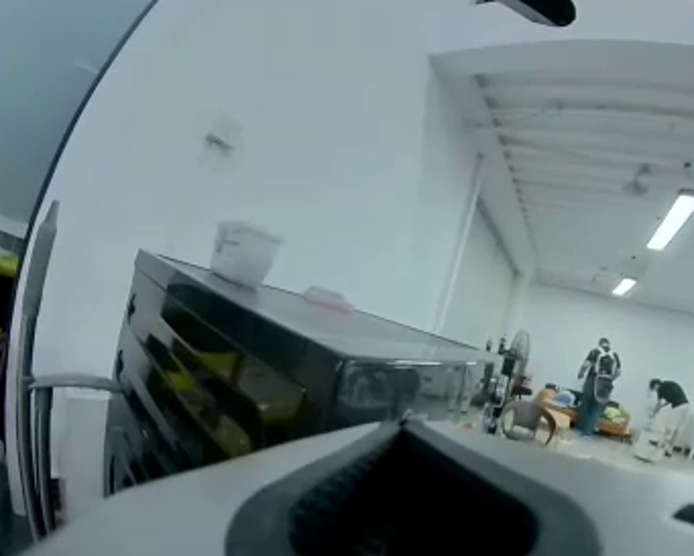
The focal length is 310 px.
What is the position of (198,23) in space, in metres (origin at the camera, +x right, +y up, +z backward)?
(-0.440, 0.698, -0.685)

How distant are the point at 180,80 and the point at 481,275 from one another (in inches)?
136.98

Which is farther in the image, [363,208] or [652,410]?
[652,410]

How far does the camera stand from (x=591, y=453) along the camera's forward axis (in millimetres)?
2994

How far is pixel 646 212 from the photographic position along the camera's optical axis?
7.121 ft

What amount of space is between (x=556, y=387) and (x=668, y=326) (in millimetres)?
2483

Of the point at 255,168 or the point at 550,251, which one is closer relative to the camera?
the point at 255,168

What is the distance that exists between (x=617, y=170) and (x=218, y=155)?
9.424 feet

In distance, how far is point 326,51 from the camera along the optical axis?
101.6 centimetres

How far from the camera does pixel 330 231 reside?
4.143 ft

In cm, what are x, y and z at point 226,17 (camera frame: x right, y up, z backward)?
(-38.1, 75.8, -73.1)

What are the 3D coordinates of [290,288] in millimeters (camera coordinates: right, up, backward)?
(-215, -38, -1161)

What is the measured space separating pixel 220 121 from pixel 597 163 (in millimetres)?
2750

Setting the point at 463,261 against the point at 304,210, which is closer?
the point at 304,210

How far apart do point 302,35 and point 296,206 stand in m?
0.618

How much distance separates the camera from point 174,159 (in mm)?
765

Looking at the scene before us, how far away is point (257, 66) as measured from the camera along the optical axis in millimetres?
853

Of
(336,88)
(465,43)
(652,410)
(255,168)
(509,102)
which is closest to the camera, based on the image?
(255,168)

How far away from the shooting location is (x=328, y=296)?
70.6 centimetres

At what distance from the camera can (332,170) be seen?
1.191 meters

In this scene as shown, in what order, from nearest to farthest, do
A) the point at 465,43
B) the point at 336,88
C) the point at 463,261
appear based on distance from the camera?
the point at 336,88
the point at 465,43
the point at 463,261

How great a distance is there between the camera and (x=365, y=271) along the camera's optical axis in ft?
4.897

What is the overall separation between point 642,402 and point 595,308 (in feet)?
6.599
